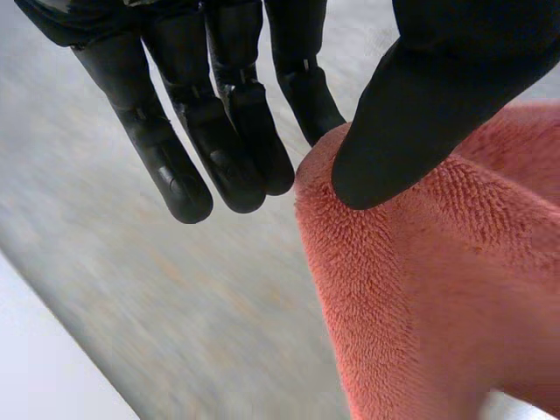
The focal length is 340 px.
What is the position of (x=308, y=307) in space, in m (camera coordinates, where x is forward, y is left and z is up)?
(0.609, -0.049, -0.168)

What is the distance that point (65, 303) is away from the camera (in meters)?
0.69

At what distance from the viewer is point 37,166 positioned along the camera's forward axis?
2.552 ft

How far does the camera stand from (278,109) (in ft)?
2.35

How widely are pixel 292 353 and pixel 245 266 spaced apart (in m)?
0.17

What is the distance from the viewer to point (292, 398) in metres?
0.58

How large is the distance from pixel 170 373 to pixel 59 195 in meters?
0.46

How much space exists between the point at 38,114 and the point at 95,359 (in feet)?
1.93

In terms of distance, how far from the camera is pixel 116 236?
2.309ft

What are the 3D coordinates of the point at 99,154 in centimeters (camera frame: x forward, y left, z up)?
(75.9, 40.4, 13.0)

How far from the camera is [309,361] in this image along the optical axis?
587mm

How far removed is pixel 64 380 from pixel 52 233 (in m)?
0.32

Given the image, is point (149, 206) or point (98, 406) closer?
point (98, 406)

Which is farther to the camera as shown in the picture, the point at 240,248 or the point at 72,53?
the point at 72,53

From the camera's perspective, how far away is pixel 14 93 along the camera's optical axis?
84.1cm

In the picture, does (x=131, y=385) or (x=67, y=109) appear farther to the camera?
(x=67, y=109)

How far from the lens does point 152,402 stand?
0.61m

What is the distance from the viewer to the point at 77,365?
607 mm

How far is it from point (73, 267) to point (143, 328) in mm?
205

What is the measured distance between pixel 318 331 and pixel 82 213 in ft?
1.79

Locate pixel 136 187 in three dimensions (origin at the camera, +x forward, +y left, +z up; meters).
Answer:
(0.724, 0.306, 0.054)

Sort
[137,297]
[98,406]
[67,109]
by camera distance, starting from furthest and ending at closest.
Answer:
[67,109] → [137,297] → [98,406]

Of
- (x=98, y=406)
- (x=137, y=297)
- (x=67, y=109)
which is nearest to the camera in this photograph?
(x=98, y=406)
